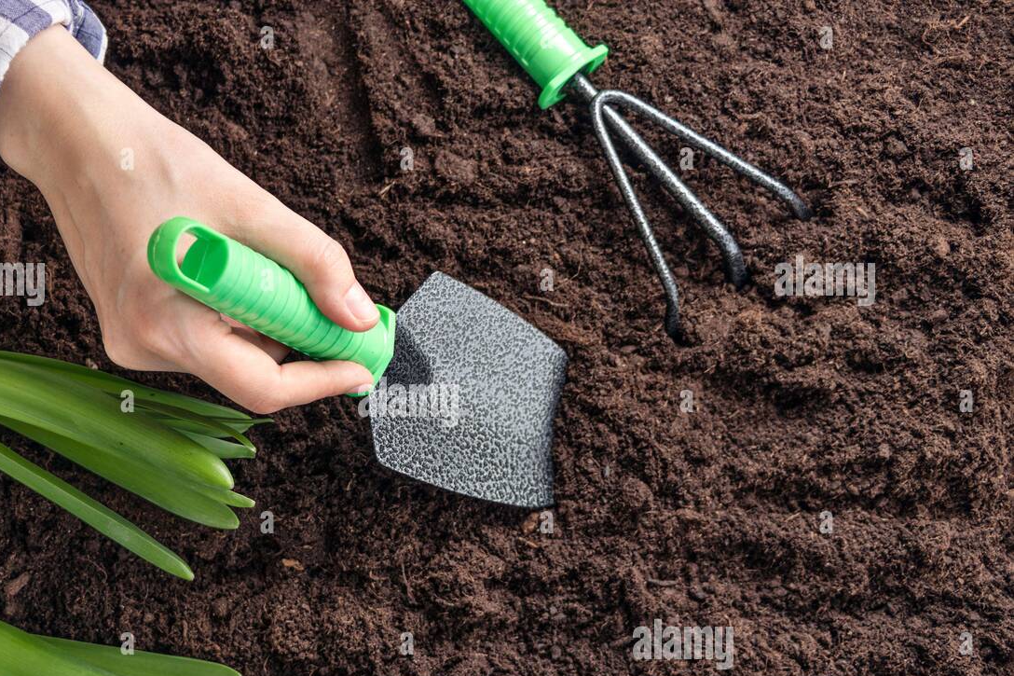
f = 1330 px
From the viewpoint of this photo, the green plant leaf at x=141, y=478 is 0.53 metres away.
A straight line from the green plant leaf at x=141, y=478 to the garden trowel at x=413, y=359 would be 0.12 metres long.
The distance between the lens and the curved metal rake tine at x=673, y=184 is 0.57 metres.
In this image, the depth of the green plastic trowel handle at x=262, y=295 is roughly 0.43 metres.
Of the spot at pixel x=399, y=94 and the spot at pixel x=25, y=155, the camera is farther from the spot at pixel x=399, y=94.
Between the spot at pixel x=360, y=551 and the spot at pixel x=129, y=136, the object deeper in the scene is the spot at pixel x=360, y=551.
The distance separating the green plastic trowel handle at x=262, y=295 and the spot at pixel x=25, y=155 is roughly 0.13 metres.
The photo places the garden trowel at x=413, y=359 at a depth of 0.56 metres.
